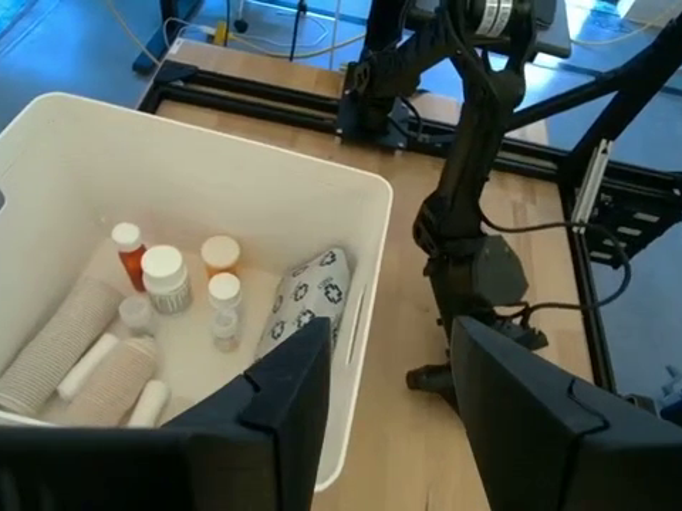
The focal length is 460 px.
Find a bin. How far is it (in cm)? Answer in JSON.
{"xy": [93, 165], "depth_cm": 51.7}
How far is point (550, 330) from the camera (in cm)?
66.7
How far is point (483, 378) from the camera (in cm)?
8.3
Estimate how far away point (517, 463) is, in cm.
7.1
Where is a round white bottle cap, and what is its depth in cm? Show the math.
Pixel: (225, 290)
Opposite edges: (224, 273), (224, 308)
Apparent size = 308 − 273 = 35 px
Physical size ≈ 4.2 cm
Distance = focal length × physical size ÷ apparent size = 460 × 4.2 ÷ 35 = 55.2 cm
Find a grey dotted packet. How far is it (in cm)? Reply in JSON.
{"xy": [313, 286], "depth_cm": 51.6}
